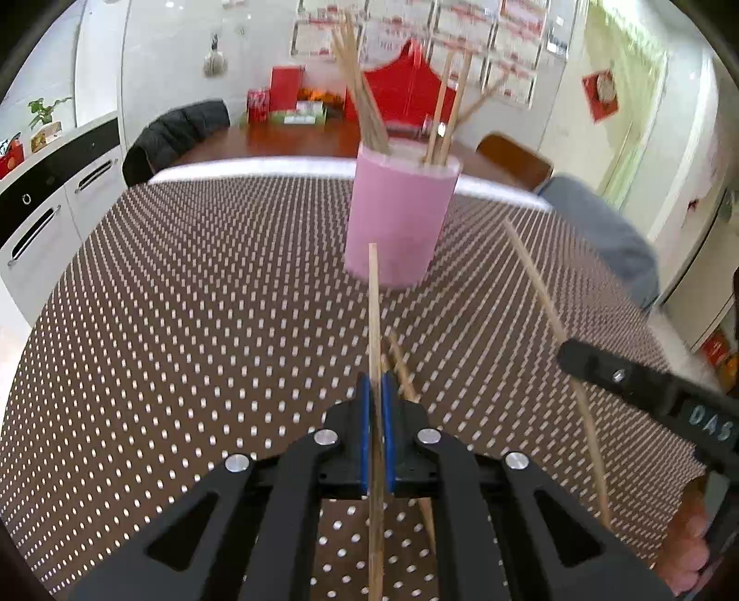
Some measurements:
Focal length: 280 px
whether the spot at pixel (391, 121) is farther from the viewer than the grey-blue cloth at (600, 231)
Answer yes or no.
yes
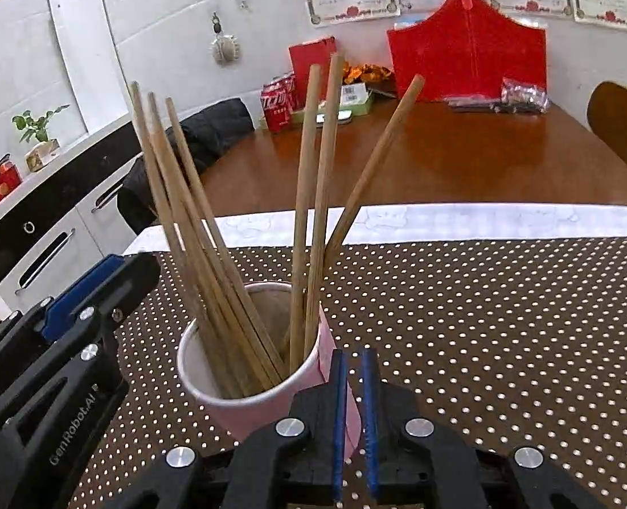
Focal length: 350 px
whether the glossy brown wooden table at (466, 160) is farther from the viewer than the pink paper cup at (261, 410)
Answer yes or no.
yes
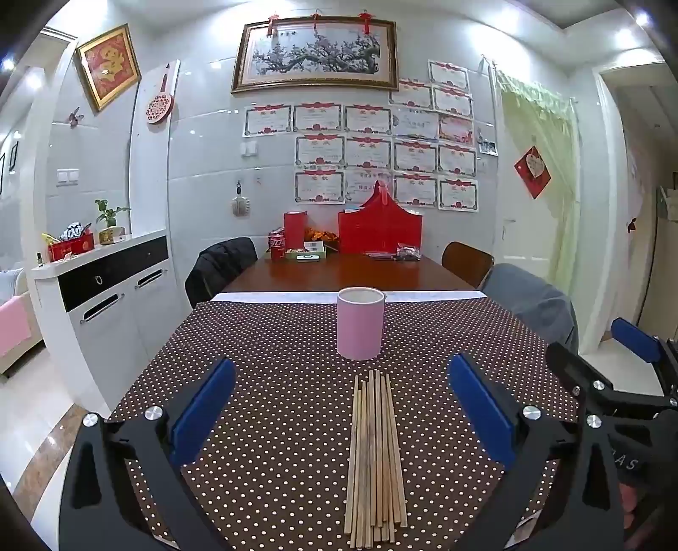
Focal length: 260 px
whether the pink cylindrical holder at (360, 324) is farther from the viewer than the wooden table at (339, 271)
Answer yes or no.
no
